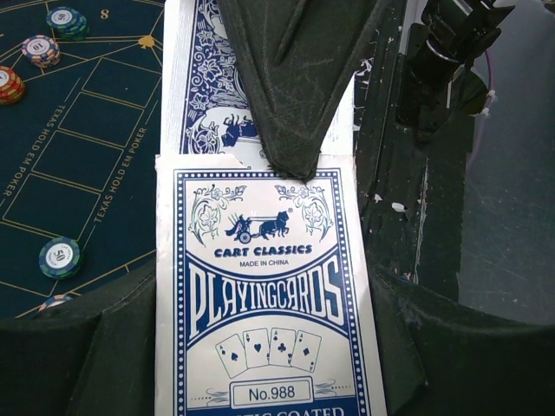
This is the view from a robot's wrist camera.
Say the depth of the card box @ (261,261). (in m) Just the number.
0.101
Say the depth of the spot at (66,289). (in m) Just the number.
0.355
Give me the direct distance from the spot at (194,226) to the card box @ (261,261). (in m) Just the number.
0.023
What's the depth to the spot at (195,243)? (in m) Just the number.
0.102
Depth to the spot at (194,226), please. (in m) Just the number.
0.103
